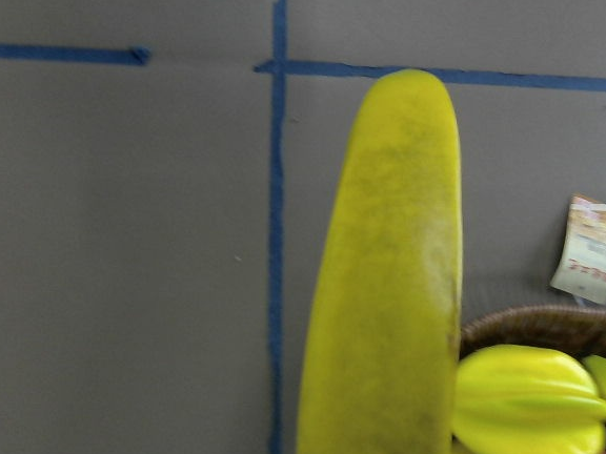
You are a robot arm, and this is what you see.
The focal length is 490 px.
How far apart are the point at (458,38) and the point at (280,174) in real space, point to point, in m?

0.164

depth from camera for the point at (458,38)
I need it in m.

0.353

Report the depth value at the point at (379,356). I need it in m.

0.119

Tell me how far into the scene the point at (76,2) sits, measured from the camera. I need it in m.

0.335

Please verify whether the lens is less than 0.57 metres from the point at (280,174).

Yes.

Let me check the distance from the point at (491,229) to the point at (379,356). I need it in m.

0.259

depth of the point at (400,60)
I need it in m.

0.349

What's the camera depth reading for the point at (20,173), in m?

0.327

